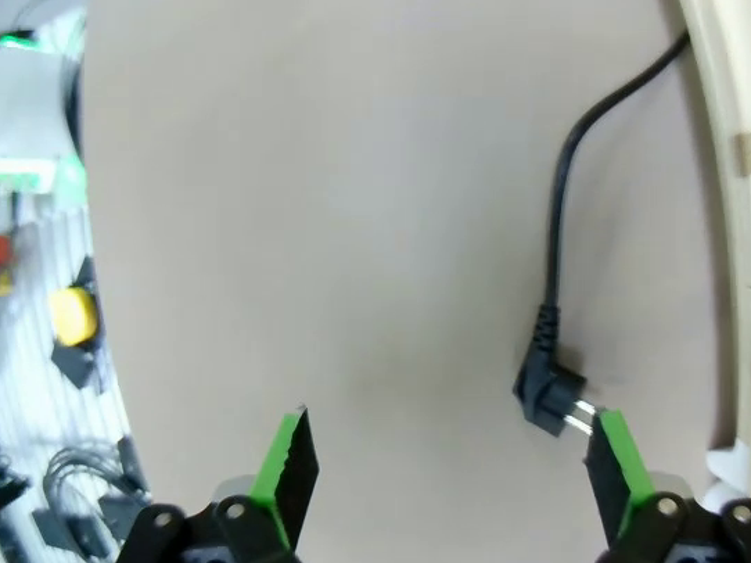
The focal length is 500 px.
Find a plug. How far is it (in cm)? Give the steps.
Location: (548, 388)
Edges: (542, 305), (553, 434)
Size in pixels = sqrt((553 - 542)**2 + (434 - 305)**2) = 129 px
True size ~ 6.9 cm
Depth = focal length * true size / size in pixels = 500 * 6.9 / 129 = 26.7 cm
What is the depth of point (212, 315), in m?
0.295
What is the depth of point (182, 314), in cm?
29.8
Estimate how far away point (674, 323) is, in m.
0.267
